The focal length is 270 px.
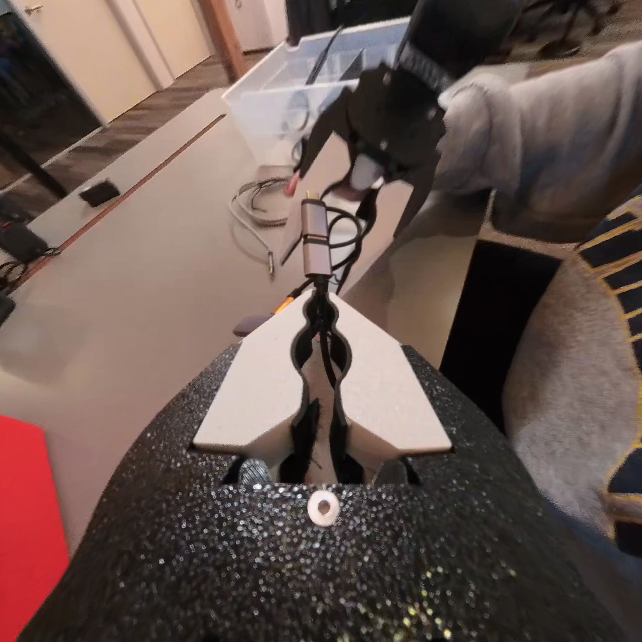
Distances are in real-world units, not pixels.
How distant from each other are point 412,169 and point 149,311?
314 millimetres

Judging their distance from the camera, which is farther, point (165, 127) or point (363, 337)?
point (165, 127)

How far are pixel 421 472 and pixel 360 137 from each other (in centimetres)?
21.8

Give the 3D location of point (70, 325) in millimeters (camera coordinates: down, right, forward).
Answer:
(5, -311, 334)

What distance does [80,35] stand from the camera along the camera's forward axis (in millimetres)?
2806

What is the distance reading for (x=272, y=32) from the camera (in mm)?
3375

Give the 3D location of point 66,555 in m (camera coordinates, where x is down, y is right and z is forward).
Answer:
(0.168, -0.182, 0.192)

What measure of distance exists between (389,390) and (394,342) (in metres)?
0.02

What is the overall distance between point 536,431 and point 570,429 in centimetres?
2.7

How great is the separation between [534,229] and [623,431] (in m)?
0.21

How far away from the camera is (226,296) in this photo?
0.31 m

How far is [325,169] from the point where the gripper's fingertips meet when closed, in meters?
0.11

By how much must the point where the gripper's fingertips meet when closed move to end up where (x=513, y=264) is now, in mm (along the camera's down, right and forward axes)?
(-63, 266, 220)

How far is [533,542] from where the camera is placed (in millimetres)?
49

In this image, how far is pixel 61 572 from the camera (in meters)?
0.18

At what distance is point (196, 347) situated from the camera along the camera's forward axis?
277mm

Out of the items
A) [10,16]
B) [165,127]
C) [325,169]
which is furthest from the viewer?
[10,16]

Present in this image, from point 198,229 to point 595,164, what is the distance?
17.88 inches

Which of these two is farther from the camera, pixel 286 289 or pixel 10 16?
pixel 10 16

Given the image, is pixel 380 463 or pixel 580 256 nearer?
pixel 380 463

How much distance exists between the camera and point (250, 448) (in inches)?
2.50

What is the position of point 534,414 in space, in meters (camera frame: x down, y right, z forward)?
(0.084, 0.192, 0.242)

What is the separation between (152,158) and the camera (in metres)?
0.57

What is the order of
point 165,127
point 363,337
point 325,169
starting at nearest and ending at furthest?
point 363,337 → point 325,169 → point 165,127

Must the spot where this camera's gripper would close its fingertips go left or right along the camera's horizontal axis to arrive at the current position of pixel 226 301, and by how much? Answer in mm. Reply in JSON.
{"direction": "left", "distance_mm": 107}

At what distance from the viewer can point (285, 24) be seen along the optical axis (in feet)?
11.49

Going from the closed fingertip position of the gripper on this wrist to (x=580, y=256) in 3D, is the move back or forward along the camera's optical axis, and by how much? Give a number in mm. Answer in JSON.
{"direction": "forward", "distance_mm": 96}
